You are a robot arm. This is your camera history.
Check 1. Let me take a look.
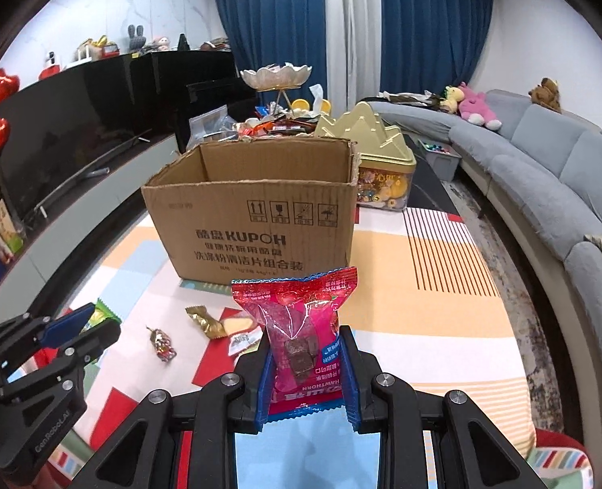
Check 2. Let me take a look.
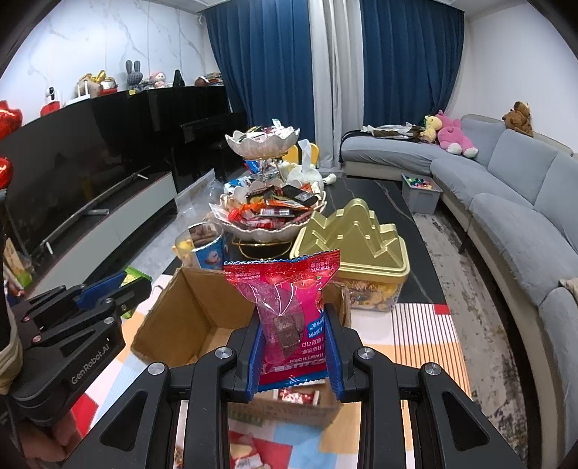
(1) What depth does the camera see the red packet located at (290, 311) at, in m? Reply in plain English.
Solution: Approximately 0.101 metres.
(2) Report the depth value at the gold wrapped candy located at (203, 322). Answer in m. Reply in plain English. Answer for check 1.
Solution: About 0.251 metres.
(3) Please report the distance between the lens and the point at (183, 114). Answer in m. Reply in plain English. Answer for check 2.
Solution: Somewhere near 1.738 metres.
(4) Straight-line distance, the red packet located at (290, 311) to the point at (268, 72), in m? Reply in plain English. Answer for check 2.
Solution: Looks like 2.668 metres.
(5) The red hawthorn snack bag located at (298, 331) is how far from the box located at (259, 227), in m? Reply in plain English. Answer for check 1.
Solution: Approximately 0.150 metres.
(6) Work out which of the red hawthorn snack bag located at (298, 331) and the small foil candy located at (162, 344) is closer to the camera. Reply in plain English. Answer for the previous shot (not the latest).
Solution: That's the red hawthorn snack bag.
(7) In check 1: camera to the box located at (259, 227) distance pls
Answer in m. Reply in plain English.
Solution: I'd say 0.234 metres.
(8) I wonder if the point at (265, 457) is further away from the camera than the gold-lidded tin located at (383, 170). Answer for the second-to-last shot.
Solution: No
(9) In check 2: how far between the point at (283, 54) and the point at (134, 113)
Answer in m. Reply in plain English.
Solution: roughly 1.606 metres
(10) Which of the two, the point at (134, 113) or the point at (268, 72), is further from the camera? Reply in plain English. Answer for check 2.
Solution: The point at (268, 72), it's more distant.
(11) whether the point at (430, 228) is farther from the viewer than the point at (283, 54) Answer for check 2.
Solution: No
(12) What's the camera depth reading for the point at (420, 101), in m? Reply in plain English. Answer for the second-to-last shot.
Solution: It's about 1.663 metres away.
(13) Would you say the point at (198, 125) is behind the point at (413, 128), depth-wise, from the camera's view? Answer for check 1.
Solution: No
